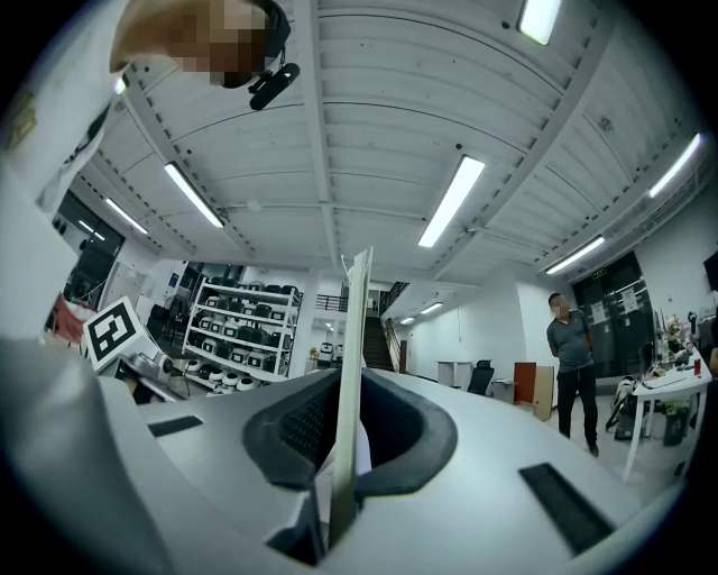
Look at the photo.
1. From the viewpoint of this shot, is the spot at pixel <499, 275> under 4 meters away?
Yes
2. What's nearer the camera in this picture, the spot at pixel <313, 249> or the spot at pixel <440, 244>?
The spot at pixel <440, 244>
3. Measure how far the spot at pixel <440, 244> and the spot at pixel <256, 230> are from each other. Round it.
Around 3.3 meters
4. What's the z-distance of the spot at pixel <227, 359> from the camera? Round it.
Around 2.5 meters
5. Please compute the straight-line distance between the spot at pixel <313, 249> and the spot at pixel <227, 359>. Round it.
Around 2.7 meters
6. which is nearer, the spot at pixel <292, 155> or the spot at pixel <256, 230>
The spot at pixel <292, 155>
